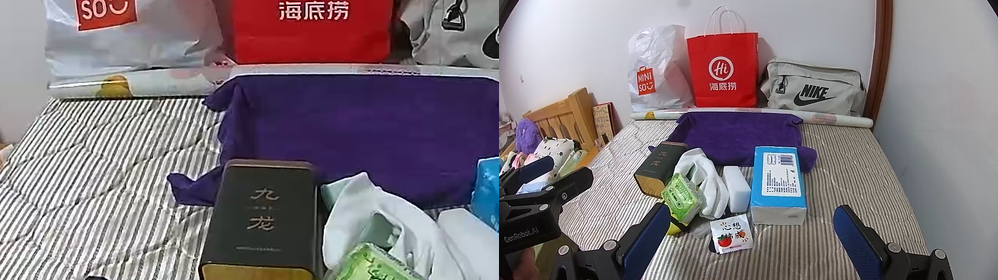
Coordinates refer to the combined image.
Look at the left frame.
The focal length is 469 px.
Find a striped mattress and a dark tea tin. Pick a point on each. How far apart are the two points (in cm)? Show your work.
Striped mattress: pixel (82, 214), depth ≈ 41.9 cm
Dark tea tin: pixel (260, 236), depth ≈ 32.3 cm
Offset in the image plane ≈ 19.3 cm
Depth offset = 41.9 − 32.3 = 9.6 cm
Distance = √(offset in the image plane² + depth offset²) = √(19.3² + 9.6²) = 21.6 cm
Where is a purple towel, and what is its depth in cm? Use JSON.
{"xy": [371, 138], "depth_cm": 53.2}
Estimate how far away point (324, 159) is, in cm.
49.8
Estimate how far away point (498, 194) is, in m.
0.38
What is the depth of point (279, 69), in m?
0.59
